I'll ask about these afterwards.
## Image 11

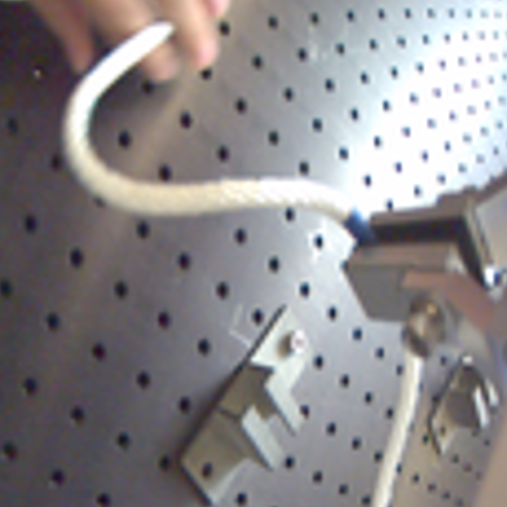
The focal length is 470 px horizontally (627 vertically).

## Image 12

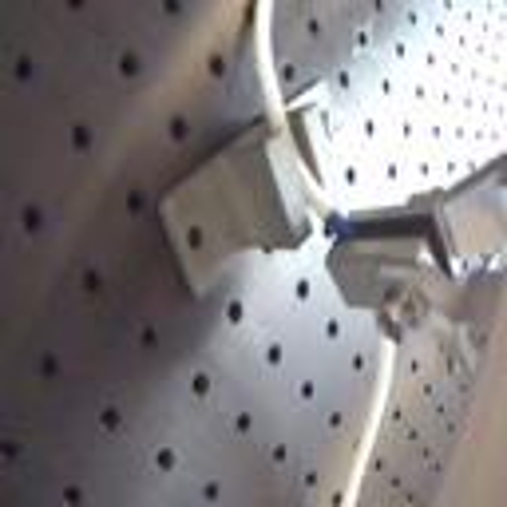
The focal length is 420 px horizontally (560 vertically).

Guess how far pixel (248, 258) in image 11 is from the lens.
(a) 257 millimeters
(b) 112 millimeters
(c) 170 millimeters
(a) 257 millimeters

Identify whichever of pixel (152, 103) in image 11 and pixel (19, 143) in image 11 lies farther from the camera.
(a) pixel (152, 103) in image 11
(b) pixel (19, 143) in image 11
(a) pixel (152, 103) in image 11

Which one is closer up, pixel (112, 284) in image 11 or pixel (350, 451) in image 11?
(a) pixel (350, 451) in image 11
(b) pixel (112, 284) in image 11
(b) pixel (112, 284) in image 11

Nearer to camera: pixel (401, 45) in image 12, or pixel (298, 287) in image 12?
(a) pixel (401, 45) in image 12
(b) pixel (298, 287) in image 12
(b) pixel (298, 287) in image 12

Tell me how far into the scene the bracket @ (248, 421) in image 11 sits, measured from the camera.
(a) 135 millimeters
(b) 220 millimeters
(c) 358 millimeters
(b) 220 millimeters

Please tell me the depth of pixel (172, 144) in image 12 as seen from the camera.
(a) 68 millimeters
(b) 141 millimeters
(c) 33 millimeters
(b) 141 millimeters

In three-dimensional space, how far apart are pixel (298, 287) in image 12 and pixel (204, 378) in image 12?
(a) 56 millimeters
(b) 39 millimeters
(a) 56 millimeters

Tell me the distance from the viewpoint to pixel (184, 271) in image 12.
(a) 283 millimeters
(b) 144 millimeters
(b) 144 millimeters

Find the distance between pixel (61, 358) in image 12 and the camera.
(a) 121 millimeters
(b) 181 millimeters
(a) 121 millimeters

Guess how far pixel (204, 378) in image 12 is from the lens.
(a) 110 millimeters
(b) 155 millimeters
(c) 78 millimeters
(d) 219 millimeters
(b) 155 millimeters

